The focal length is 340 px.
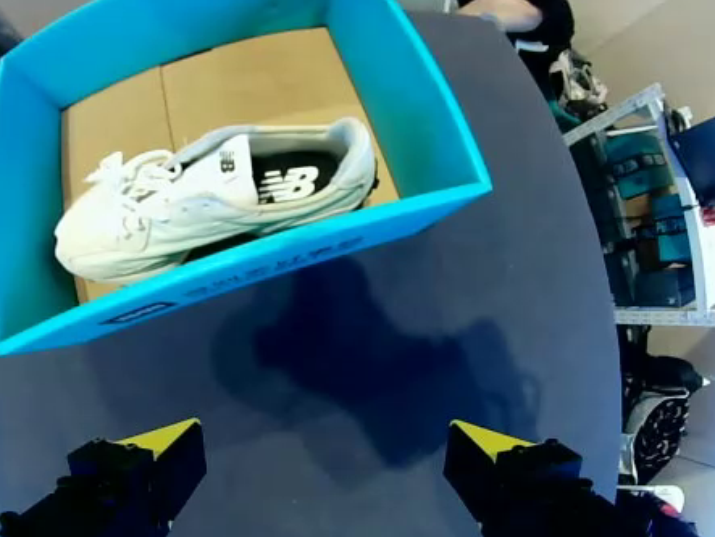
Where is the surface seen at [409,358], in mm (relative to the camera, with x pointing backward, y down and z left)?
(-336, 91, -54)

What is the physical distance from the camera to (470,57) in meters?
0.417

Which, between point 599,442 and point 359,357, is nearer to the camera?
point 359,357

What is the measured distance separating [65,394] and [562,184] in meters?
0.687

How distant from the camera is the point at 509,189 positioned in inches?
15.46

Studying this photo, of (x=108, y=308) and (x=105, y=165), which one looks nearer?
(x=108, y=308)

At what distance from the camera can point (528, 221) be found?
0.394 m

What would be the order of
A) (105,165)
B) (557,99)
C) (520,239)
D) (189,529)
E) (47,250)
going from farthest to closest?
1. (557,99)
2. (520,239)
3. (189,529)
4. (47,250)
5. (105,165)

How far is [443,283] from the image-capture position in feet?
1.163

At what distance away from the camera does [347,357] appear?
0.322 m

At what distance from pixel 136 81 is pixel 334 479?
1.669 ft

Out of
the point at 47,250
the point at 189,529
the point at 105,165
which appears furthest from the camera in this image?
the point at 189,529

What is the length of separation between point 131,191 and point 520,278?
0.408 meters

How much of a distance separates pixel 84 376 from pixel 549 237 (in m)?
0.578

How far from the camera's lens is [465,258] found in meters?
0.364

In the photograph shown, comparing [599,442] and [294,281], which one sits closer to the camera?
[294,281]

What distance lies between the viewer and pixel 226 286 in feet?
0.844

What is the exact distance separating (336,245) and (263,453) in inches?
8.55

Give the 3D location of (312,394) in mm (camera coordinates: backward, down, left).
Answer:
(-310, 121, 43)

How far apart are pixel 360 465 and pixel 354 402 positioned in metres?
0.072

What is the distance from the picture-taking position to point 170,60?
12.08 inches

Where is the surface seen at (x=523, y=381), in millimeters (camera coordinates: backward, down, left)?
(-367, 133, -208)

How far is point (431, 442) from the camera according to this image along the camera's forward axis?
33.2 cm
